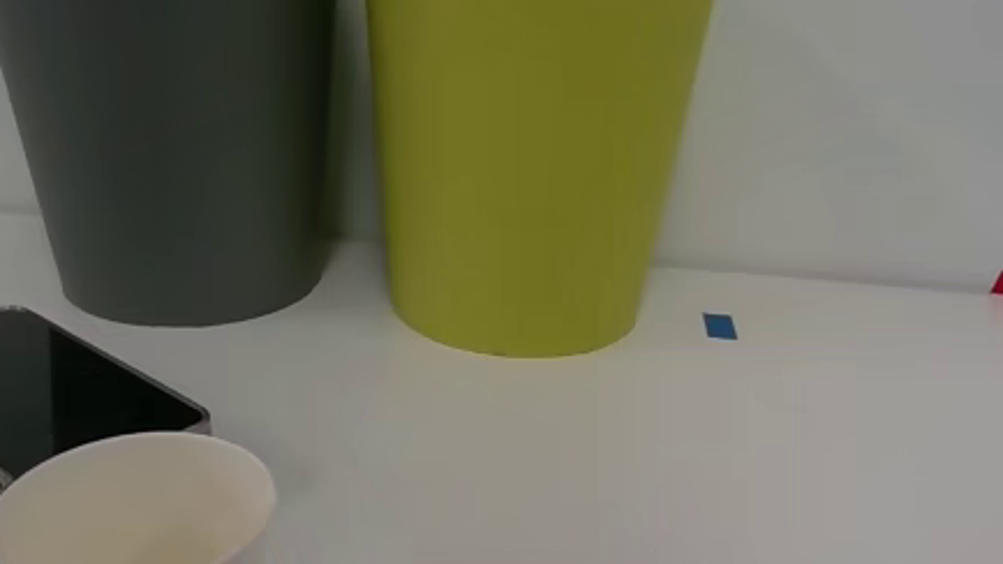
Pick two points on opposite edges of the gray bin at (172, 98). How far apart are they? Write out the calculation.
True size ≈ 16.4 cm
Edges: (13, 97), (327, 112)
Size in pixels = √((327 - 13)² + (112 - 97)²) = 314 px
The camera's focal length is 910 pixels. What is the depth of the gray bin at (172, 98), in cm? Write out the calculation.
Depth = focal length · true size / size in pixels = 910 · 16.4 / 314 = 47.5 cm
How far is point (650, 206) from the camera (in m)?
0.52
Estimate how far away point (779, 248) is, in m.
0.67
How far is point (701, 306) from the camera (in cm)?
60.9
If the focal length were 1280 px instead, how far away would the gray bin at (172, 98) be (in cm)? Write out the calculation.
Depth = focal length · true size / size in pixels = 1280 · 16.4 / 314 = 66.9 cm
